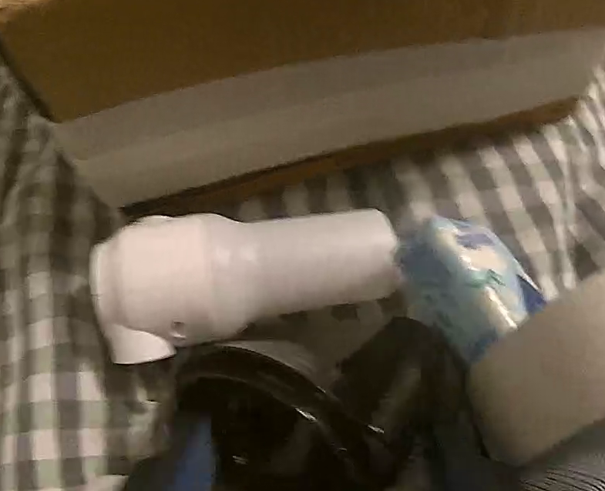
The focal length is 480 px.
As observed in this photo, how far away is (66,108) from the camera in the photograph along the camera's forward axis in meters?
0.119

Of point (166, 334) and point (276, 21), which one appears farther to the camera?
point (166, 334)

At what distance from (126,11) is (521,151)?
16.3 centimetres

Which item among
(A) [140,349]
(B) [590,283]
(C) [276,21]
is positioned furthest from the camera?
(A) [140,349]

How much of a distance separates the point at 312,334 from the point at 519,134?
12.6 cm

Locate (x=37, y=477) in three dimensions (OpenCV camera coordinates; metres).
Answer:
(-0.089, 0.074, 0.126)

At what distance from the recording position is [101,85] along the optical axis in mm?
117

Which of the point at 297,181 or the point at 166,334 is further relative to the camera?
the point at 297,181

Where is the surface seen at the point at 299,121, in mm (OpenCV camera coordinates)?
(-1, -40, 151)

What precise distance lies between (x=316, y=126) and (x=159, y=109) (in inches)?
2.03

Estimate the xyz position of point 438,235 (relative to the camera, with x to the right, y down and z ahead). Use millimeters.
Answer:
(37, -3, 128)

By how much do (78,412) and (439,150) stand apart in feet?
0.559

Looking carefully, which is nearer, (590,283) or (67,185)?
(590,283)

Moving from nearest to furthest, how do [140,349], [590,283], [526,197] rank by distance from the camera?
1. [590,283]
2. [140,349]
3. [526,197]

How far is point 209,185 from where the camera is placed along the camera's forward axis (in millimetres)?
169

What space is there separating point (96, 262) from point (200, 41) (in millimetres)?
73

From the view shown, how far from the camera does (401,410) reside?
0.342 feet

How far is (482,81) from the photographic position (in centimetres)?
15.3

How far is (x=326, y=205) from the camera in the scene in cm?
18.5

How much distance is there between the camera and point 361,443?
0.100 meters

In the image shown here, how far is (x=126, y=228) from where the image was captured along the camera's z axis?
0.474 ft

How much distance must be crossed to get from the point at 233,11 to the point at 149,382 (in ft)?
0.398

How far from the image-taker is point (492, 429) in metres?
0.103
